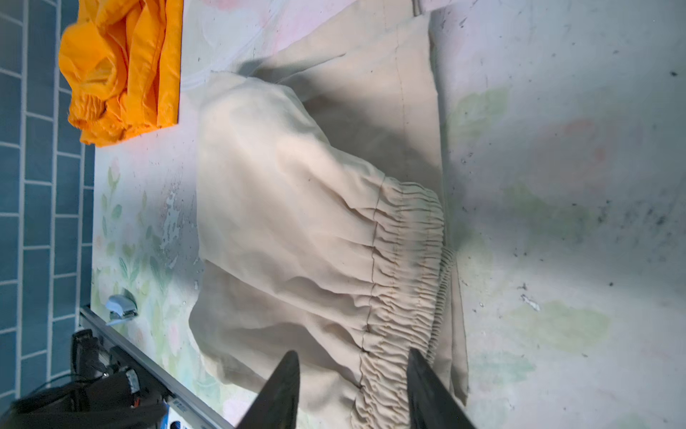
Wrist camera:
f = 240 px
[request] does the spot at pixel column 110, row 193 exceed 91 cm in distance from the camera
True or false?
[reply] False.
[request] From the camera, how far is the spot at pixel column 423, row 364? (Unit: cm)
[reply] About 8.3 cm.
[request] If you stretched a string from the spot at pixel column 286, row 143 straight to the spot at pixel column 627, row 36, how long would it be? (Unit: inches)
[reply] Looks like 8.0 in.
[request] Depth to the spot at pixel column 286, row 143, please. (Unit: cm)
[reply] The camera is 16.7 cm from the spot at pixel column 286, row 143.
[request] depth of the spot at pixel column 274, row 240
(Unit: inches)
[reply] Somewhere near 7.5 in.
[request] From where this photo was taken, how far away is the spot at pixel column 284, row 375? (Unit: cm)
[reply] Close to 7.9 cm.
